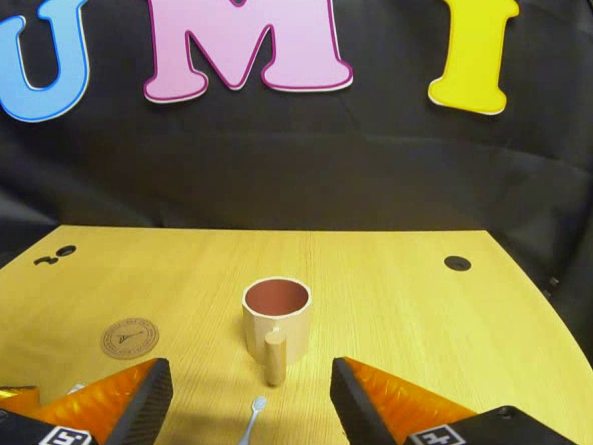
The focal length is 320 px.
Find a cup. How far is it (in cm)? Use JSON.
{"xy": [276, 297], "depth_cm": 37.3}
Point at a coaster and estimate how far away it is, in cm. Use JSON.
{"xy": [130, 337], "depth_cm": 41.0}
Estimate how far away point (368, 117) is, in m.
0.496
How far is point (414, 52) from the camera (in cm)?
40.9
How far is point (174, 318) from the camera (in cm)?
44.7
